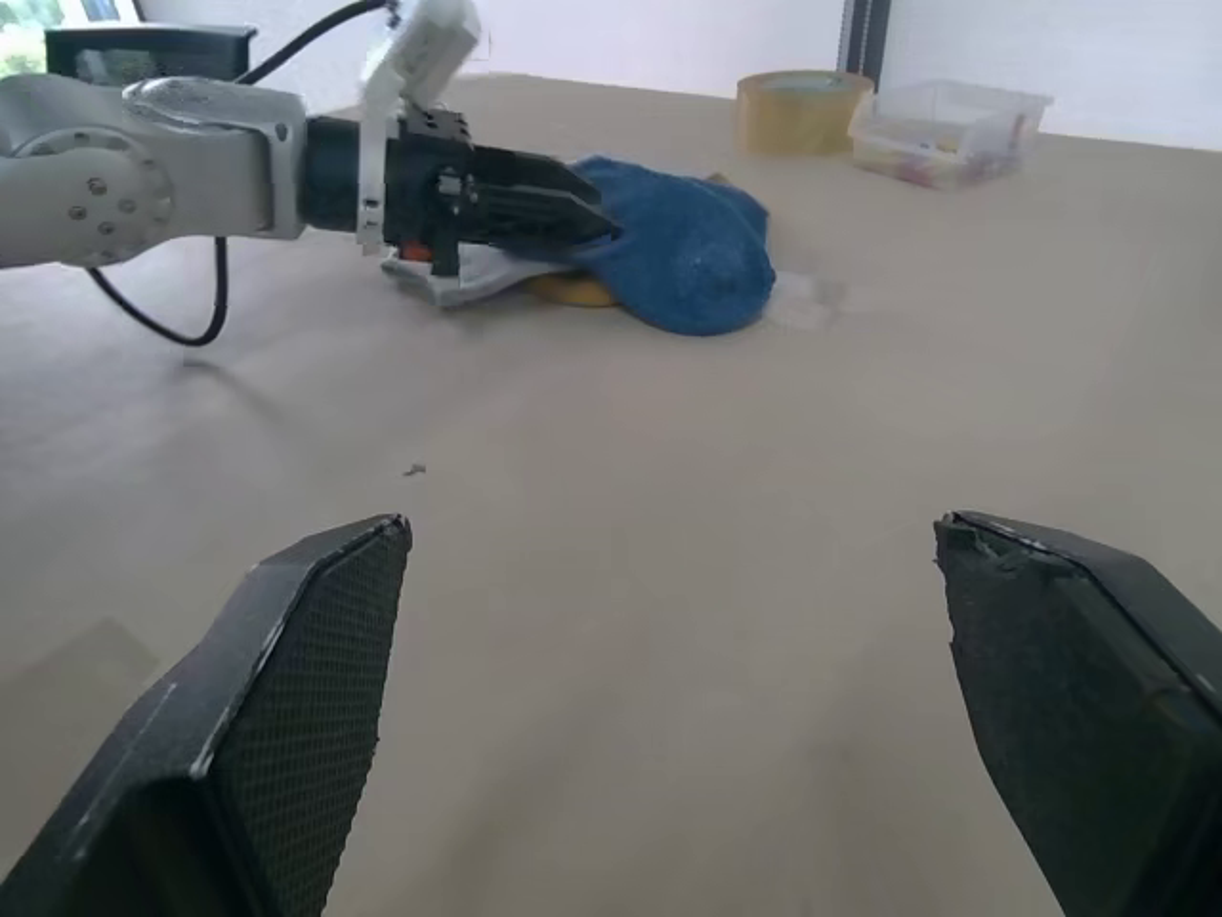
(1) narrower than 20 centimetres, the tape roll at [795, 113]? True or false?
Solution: true
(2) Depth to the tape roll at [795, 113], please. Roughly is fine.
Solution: Estimated at 23 inches.
